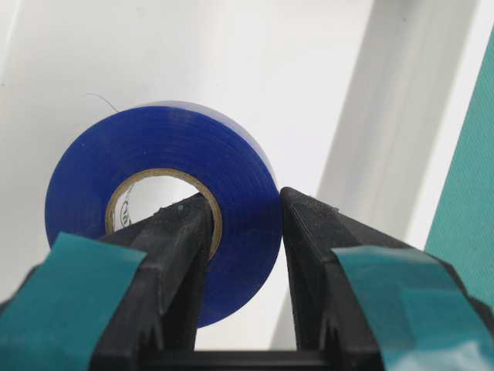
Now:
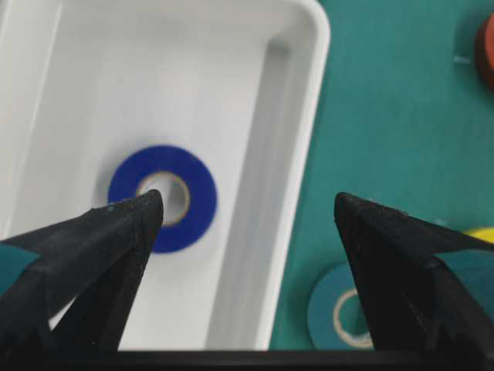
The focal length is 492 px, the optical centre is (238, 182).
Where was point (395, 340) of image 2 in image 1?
on the gripper
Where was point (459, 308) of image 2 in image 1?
on the gripper
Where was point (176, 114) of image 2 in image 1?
[223, 71]
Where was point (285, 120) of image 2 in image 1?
[406, 99]
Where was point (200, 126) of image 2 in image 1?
[260, 94]
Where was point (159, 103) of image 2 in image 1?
[197, 51]
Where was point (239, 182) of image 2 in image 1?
[315, 188]
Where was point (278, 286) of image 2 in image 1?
out of view
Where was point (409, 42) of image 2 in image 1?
out of view
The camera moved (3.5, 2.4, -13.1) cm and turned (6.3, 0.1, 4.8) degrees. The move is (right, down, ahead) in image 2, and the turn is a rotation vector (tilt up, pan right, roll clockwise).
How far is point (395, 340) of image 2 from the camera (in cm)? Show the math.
Same point in image 1: it moves with the camera, so can't triangulate
Depth by eye ≈ 12.2 cm
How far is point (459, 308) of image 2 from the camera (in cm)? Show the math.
Same point in image 1: it moves with the camera, so can't triangulate
Depth by eye ≈ 8.7 cm
